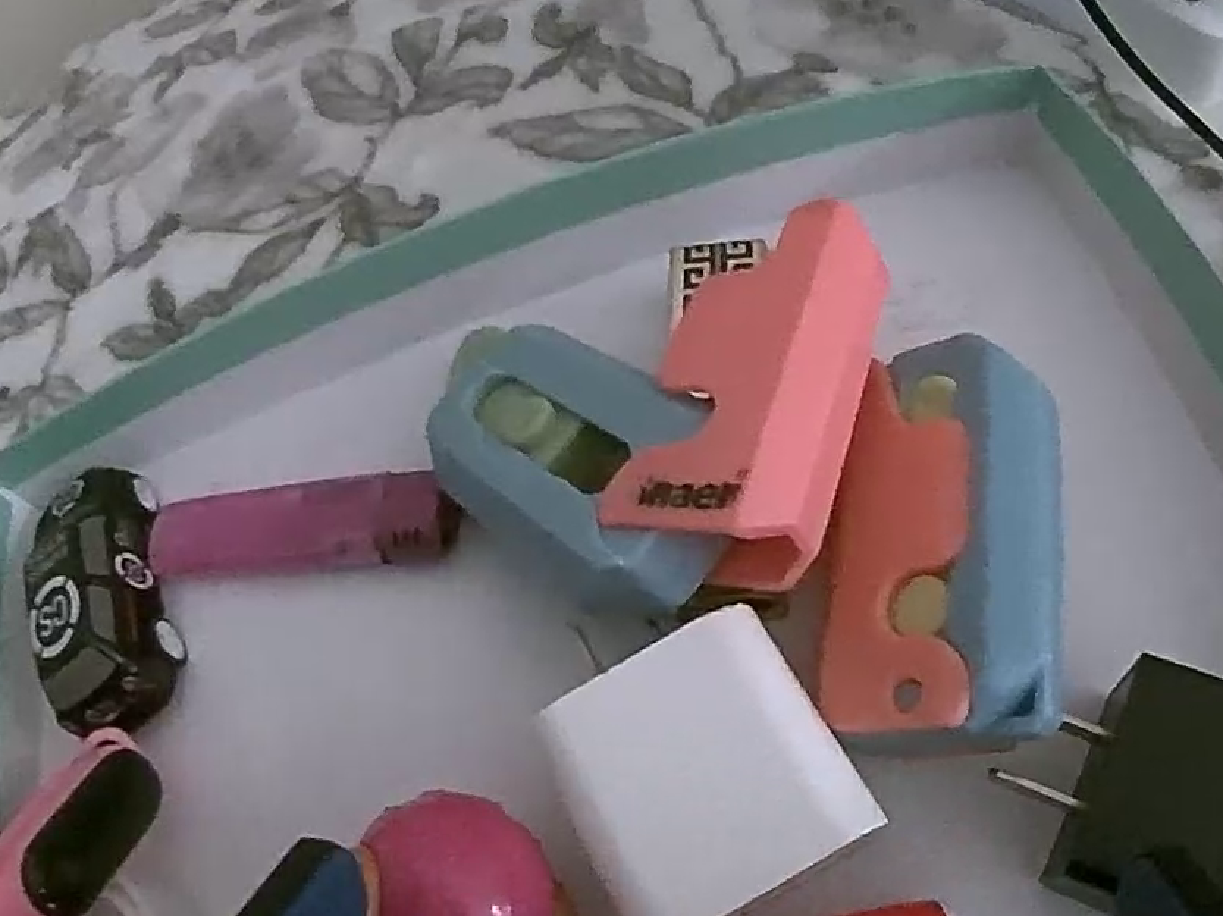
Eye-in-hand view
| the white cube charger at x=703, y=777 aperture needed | 40 mm |
